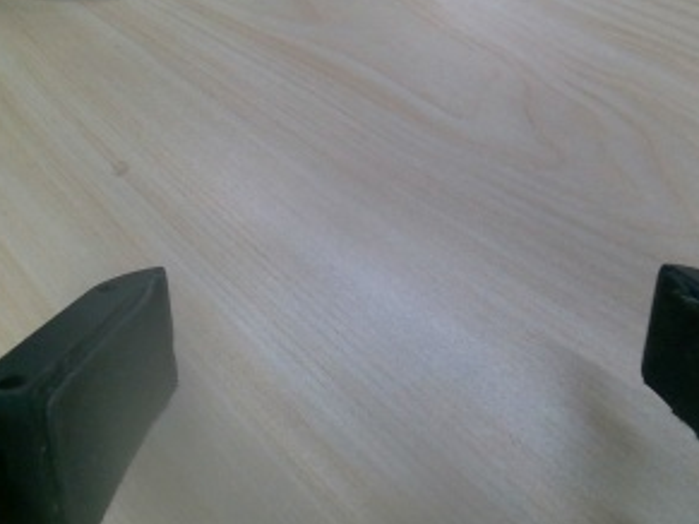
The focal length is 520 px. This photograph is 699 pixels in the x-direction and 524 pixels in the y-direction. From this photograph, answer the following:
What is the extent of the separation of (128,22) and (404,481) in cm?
19.8

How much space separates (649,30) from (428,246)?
103 mm

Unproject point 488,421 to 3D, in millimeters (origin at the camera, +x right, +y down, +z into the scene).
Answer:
(32, 36, 118)

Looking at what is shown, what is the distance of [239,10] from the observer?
19.9 centimetres

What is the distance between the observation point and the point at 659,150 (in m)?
0.14

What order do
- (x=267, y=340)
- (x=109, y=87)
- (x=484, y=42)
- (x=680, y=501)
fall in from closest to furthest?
(x=680, y=501) < (x=267, y=340) < (x=484, y=42) < (x=109, y=87)

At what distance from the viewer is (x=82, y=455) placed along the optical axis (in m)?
0.07

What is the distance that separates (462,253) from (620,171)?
0.164 ft

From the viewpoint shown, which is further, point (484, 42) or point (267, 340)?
point (484, 42)

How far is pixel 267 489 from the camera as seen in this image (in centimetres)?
12.0

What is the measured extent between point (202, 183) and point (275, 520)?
3.88 inches

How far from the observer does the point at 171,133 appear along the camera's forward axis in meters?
0.18

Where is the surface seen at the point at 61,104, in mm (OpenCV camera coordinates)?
(-106, -58, 192)

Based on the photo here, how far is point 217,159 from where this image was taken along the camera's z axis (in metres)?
0.17

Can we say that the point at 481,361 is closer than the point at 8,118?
Yes

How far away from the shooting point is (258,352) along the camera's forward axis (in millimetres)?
135

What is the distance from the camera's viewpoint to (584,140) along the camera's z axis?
14.7 centimetres

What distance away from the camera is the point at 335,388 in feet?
0.42

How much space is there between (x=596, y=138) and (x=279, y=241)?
0.312 ft

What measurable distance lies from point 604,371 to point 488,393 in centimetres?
2.7

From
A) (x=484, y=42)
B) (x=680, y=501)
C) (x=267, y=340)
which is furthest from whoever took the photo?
(x=484, y=42)

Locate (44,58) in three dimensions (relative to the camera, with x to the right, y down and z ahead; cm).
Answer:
(-12.0, -8.0, 20.6)

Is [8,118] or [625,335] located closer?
[625,335]
